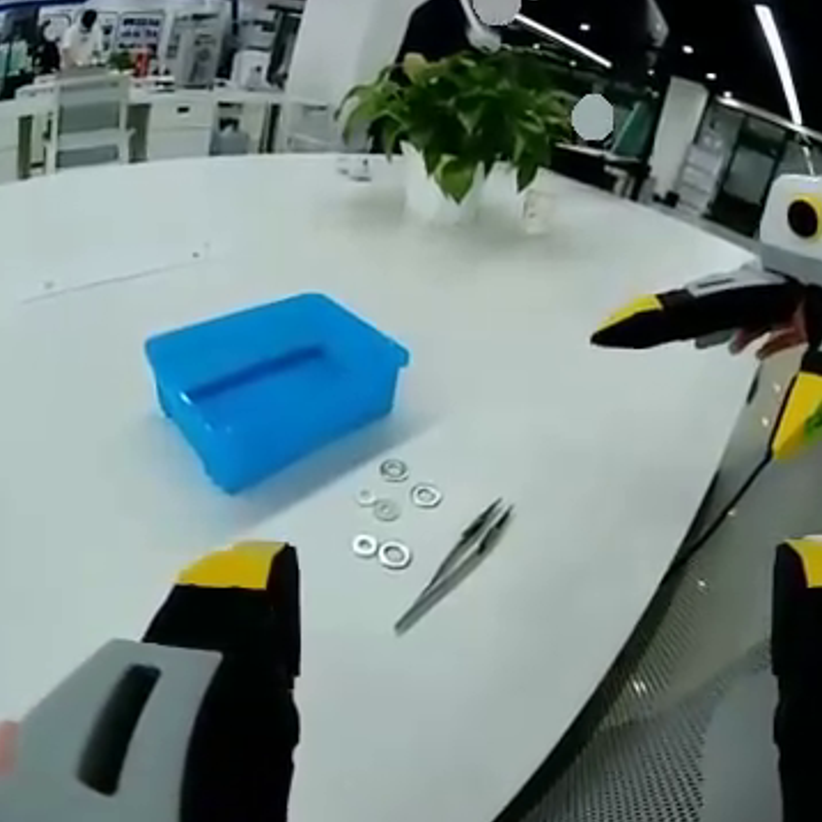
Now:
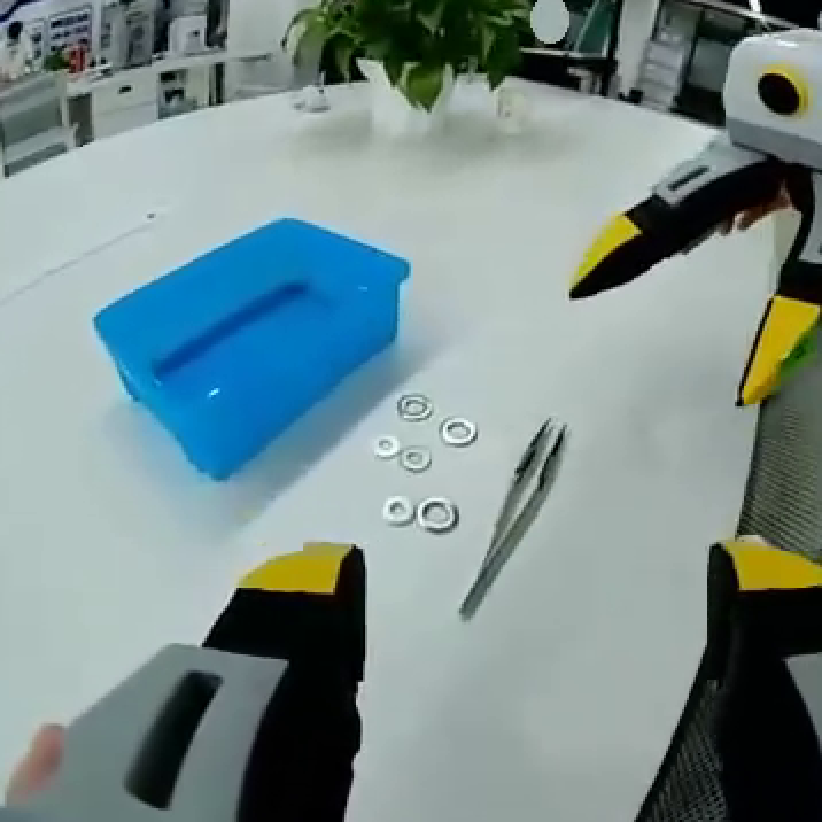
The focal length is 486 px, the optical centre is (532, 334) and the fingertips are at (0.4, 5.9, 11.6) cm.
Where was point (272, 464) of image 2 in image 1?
[274, 491]
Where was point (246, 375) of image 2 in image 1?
[264, 415]
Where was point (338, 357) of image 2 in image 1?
[340, 416]
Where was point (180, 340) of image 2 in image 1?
[213, 375]
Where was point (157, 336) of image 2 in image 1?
[195, 368]
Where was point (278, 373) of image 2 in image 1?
[292, 422]
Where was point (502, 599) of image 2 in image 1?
[433, 628]
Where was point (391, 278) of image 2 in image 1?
[394, 362]
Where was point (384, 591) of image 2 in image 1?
[342, 602]
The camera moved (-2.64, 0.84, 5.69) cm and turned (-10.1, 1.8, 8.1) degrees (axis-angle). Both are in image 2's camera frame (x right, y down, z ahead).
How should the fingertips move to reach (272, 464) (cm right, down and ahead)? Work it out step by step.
Same point in image 1: (274, 491)
Lens distortion: too large to triangulate
Depth by eye ≈ 20.6 cm
Right of the camera ≈ -12.6 cm
Down from the camera ≈ 6.3 cm
Offset = (right, down, depth) - fingertips = (-12.6, 6.3, 20.6) - (0.4, 5.9, 11.6) = (-13.0, 0.4, 9.0) cm
Between the fingers? no
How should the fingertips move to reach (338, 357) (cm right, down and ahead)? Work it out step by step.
Same point in image 1: (340, 416)
Lens distortion: small
With the camera's turn undone = (340, 416) rotated by (10.1, -1.8, -8.1) degrees = (333, 357)
Disparity in x = 333 - 338 = -5 px, too small to triangulate
Depth by eye ≈ 25.0 cm
Right of the camera ≈ -10.5 cm
Down from the camera ≈ 1.2 cm
Offset = (right, down, depth) - fingertips = (-10.5, 1.2, 25.0) - (0.4, 5.9, 11.6) = (-10.9, -4.7, 13.4) cm
Between the fingers? no
